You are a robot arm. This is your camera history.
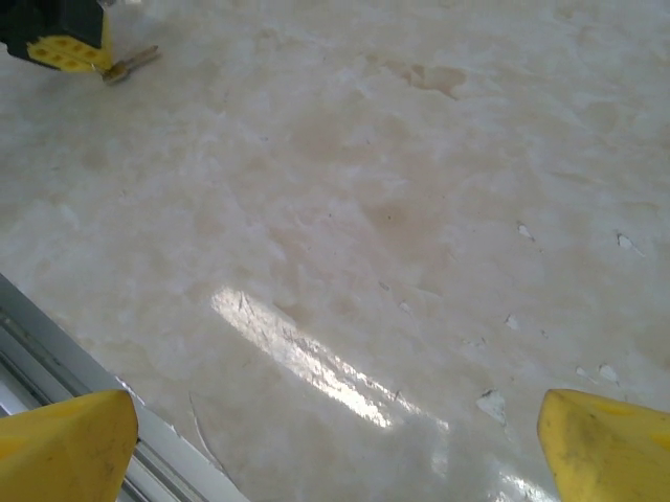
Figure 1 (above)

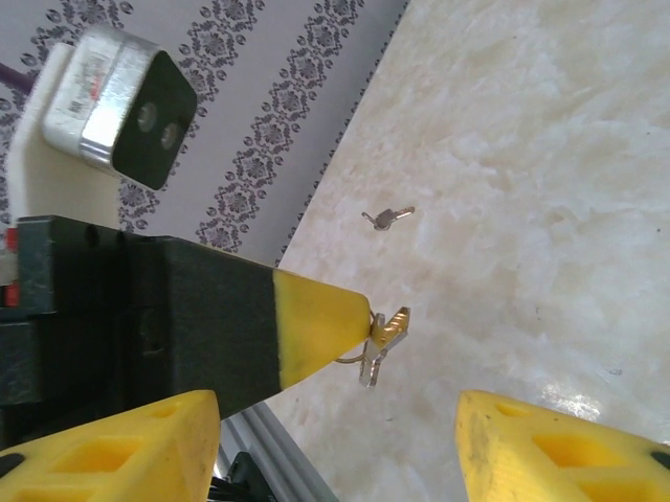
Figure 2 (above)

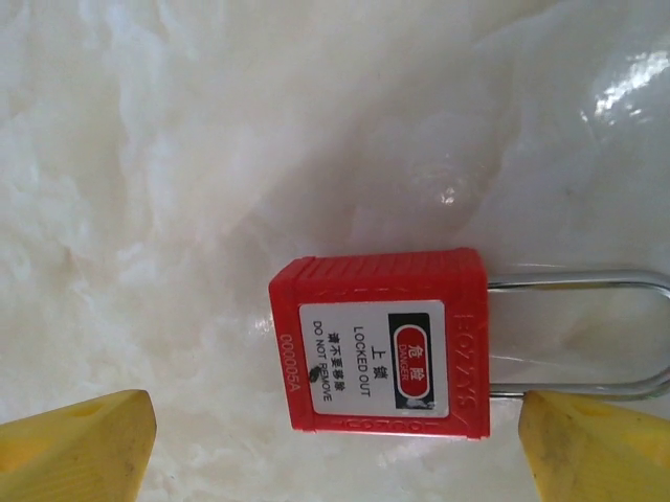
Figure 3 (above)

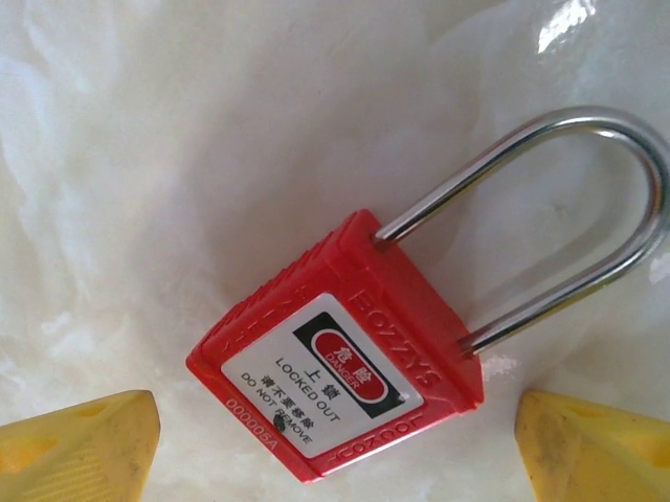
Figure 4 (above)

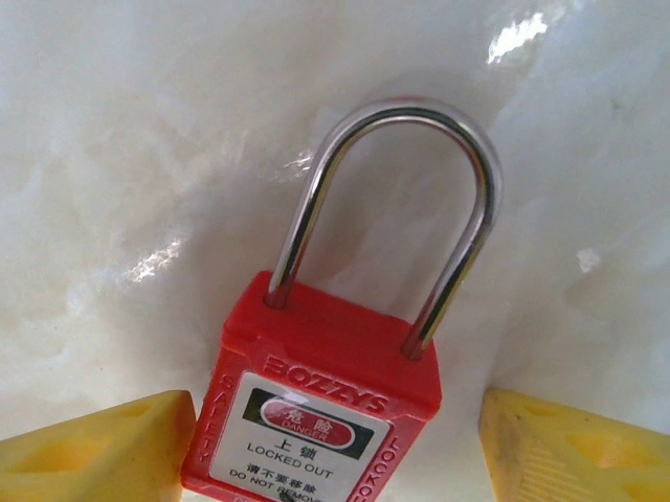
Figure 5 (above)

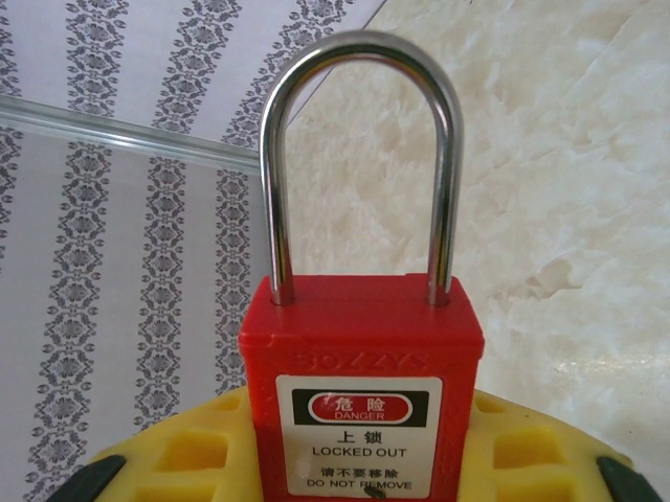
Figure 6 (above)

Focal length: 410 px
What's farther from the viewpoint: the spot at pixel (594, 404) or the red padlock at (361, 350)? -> The spot at pixel (594, 404).
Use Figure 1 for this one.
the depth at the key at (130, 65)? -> Roughly 34.1 centimetres.
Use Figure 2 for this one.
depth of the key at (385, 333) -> Roughly 14.1 centimetres.
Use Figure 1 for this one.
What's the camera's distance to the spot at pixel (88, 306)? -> Roughly 25.1 centimetres.
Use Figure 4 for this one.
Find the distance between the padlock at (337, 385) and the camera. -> Roughly 7.6 centimetres.
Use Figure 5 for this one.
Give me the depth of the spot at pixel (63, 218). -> Roughly 8.5 centimetres.
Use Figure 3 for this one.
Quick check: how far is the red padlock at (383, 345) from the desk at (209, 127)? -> Roughly 7.5 centimetres.
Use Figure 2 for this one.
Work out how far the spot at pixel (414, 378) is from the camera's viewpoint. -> Roughly 31.9 centimetres.
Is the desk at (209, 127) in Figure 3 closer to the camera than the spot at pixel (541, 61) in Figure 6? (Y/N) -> Y.
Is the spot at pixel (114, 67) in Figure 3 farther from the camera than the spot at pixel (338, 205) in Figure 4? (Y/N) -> Y.
